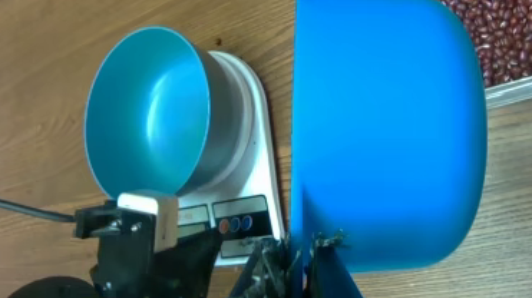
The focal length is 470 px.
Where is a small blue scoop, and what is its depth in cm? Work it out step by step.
Location: (389, 105)
Opposite edges: (292, 125), (484, 128)
Size in pixels = sqrt((484 - 292)^2 + (128 - 125)^2) = 192 px
Real size ≈ 3.9 cm
Distance = focal length * real size / size in pixels = 470 * 3.9 / 192 = 9.5 cm
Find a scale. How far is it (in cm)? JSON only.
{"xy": [233, 205], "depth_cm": 45.7}
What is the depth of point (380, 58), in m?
0.092
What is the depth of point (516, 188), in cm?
35.2
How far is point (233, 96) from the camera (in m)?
0.428
